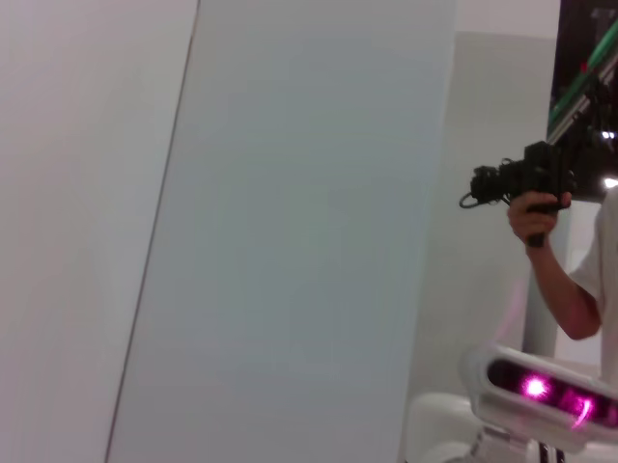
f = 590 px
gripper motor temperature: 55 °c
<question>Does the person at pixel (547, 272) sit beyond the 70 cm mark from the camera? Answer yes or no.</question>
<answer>Yes.</answer>
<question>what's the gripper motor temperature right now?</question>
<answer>the gripper motor is at 55 °c.</answer>
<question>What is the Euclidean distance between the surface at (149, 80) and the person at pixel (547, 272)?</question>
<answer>80.2 cm.</answer>
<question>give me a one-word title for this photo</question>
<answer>workshop</answer>
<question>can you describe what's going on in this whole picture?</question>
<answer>large, plain pale panels fill most of the view, with a thin dark seam running down between two of them. on the right, someone in a light top is holding up a black device with a handle. below them is a white, rounded piece of equipment with a dark strip and glowing pink lights.</answer>
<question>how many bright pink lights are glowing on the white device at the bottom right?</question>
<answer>two of them</answer>
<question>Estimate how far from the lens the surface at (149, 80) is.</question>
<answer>76.1 cm.</answer>
